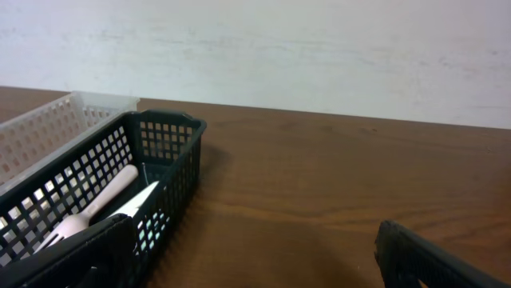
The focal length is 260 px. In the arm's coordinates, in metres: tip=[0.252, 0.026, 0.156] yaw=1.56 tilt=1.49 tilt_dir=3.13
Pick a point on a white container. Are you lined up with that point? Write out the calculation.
White container: pixel (45, 131)
Where the gripper would land if lowered vertically: below the picture
Gap right in the picture ~ -0.296 m
Gap up in the picture ~ 0.254 m
Picture right, in the arm's axes = (cos(yaw), sin(yaw)) = (cos(1.56), sin(1.56)) = (0.011, 1.000)
Picture up, in the arm's axes = (-sin(yaw), cos(yaw)) = (-1.000, 0.011)
Move = gap right * picture right + gap up * picture up = -0.296 * (0.011, 1.000) + 0.254 * (-1.000, 0.011) = (-0.257, -0.293) m
Goal = tip + move = (0.252, 0.026) + (-0.257, -0.293) = (-0.005, -0.267) m
Length of the move = sqrt((-0.257)**2 + (-0.293)**2) = 0.390 m
Lined up (within 0.02 m)? 0.390 >= 0.02, so no
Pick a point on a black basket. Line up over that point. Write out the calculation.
Black basket: pixel (149, 139)
Where the gripper would land if lowered vertically: below the picture
Gap right in the picture ~ -0.157 m
Gap up in the picture ~ 0.269 m
Picture right, in the arm's axes = (cos(yaw), sin(yaw)) = (cos(1.56), sin(1.56)) = (0.011, 1.000)
Picture up, in the arm's axes = (-sin(yaw), cos(yaw)) = (-1.000, 0.011)
Move = gap right * picture right + gap up * picture up = -0.157 * (0.011, 1.000) + 0.269 * (-1.000, 0.011) = (-0.271, -0.154) m
Goal = tip + move = (0.252, 0.026) + (-0.271, -0.154) = (-0.019, -0.128) m
Length of the move = sqrt((-0.271)**2 + (-0.154)**2) = 0.312 m
Lined up already (within 0.02 m)? 0.312 >= 0.02, so no
